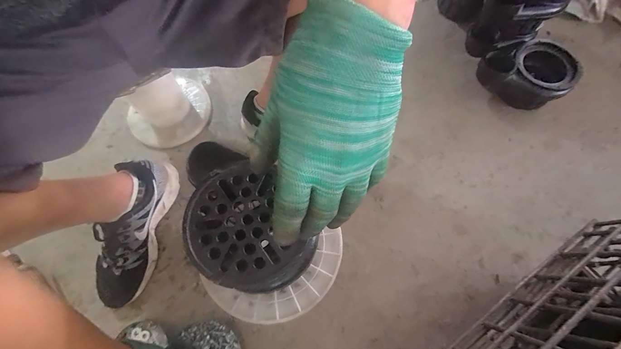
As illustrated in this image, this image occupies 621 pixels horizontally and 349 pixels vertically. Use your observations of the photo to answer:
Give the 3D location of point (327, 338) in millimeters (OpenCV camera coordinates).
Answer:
(33, 314, 535)

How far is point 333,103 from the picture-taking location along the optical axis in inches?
6.45

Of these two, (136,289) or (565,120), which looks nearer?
(136,289)

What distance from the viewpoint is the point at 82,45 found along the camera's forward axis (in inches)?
12.19

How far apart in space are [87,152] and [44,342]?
48.9 cm

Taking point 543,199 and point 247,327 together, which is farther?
point 543,199

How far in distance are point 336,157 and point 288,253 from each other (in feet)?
0.484

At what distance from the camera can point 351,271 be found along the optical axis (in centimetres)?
58.2

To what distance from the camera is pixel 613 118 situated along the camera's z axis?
1.938 feet

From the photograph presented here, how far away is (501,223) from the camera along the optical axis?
23.92 inches

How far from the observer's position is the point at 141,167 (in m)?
0.539

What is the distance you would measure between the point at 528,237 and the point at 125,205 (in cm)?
78.8

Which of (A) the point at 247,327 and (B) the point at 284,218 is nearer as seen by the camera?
(B) the point at 284,218

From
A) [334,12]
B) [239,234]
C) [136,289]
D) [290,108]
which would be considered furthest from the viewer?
[136,289]

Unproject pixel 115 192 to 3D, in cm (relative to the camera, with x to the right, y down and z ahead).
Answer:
(-34.1, 3.1, 48.8)

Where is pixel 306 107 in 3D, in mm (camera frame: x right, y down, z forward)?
(-2, -40, 166)

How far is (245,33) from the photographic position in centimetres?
36.6

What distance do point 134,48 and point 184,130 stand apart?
1.104 feet

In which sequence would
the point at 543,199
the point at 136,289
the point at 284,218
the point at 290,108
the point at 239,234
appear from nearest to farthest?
1. the point at 290,108
2. the point at 284,218
3. the point at 239,234
4. the point at 136,289
5. the point at 543,199

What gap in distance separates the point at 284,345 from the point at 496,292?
422mm

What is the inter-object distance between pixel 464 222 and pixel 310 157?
55.2 centimetres

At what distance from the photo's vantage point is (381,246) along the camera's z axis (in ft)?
1.962

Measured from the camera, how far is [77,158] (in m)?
0.634
